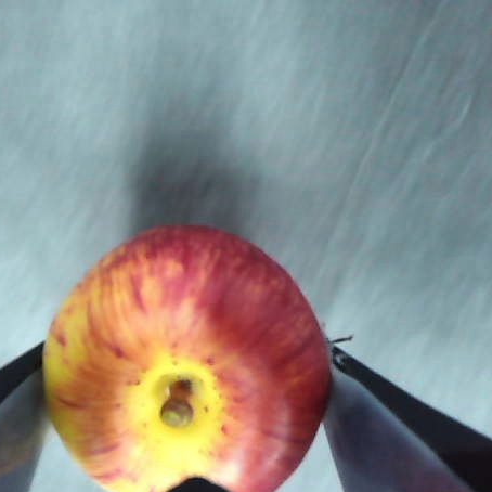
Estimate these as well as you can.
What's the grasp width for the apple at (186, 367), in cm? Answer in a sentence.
The apple at (186, 367) has a width of 6 cm.
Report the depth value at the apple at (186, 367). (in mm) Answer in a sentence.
In this image, the depth of the apple at (186, 367) is roughly 97 mm.
